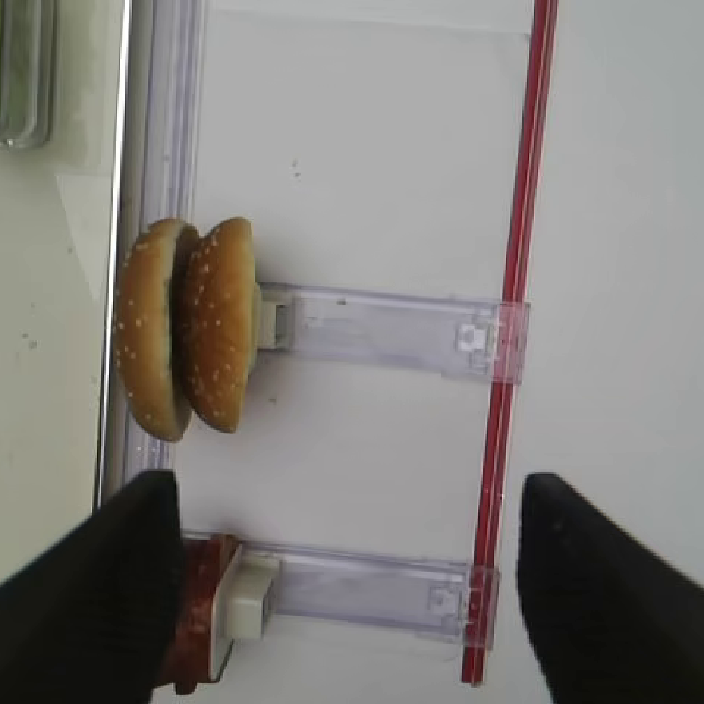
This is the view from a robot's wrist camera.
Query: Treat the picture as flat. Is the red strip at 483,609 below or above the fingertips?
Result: In the picture, the red strip at 483,609 is below the fingertips.
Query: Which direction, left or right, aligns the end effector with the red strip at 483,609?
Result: Right, judging by the image.
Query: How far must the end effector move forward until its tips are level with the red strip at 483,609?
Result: 177 mm along the approach axis.
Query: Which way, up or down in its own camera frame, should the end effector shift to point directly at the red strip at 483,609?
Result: That's a move down.
